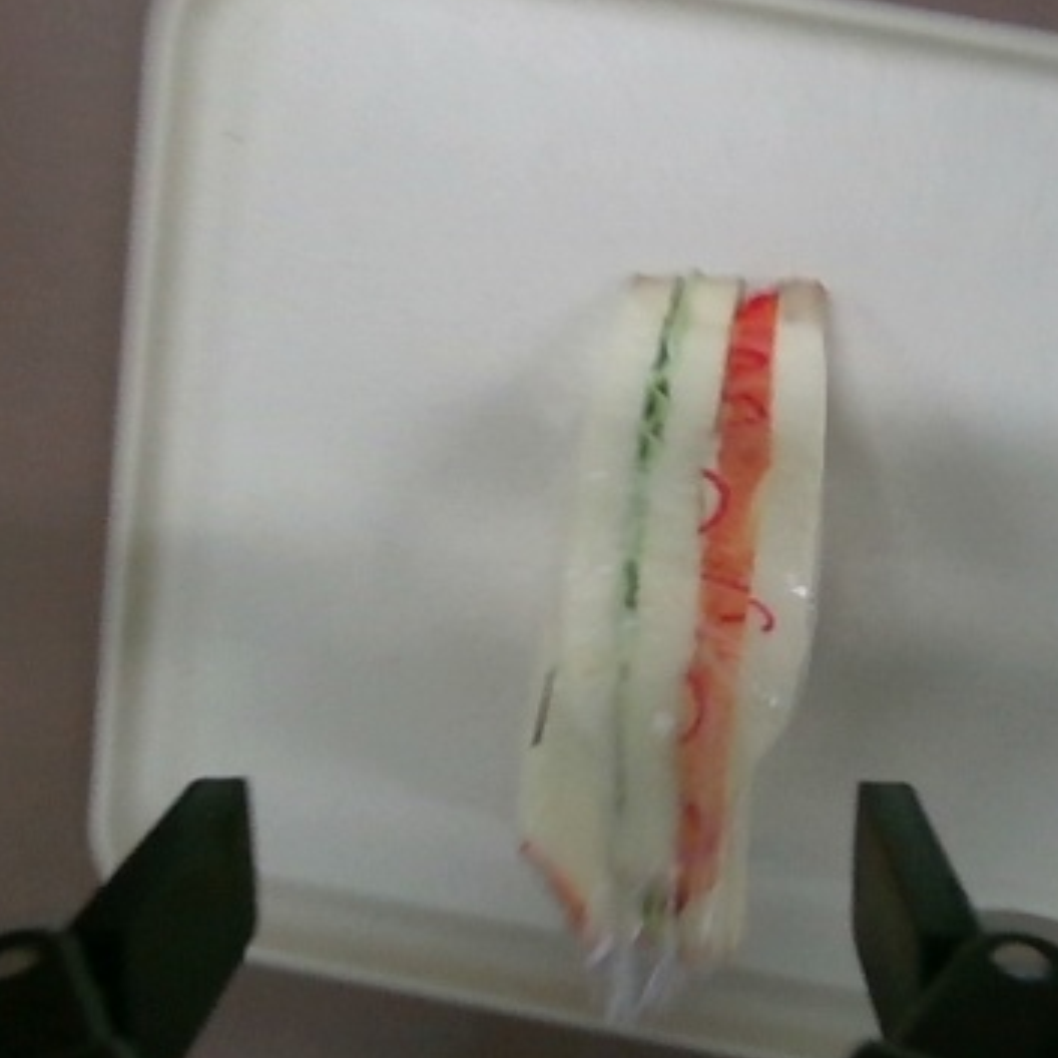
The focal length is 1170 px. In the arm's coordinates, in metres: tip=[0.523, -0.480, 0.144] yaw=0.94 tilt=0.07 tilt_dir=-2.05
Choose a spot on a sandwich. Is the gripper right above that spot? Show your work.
Sandwich: at (680, 614)
Spot straight below the gripper: (603, 659)
Error right in the image ≈ 0.015 m
Error up in the image ≈ 0.008 m
Image right, in the arm's axes = (cos(yaw), sin(yaw)) = (cos(0.94), sin(0.94)) = (0.590, 0.808)
Image up, in the arm's axes = (-sin(yaw), cos(yaw)) = (-0.808, 0.590)
Move = error right × image right + error up × image up = 0.015 × (0.590, 0.808) + 0.008 × (-0.808, 0.590) = (0.002, 0.017) m
Goal = tip + move = (0.523, -0.480) + (0.002, 0.017) = (0.525, -0.463) m
Distance to move = √(0.002² + 0.017²) = 0.017 m
Lined up (within 0.02 m)? 0.017 < 0.02, so yes
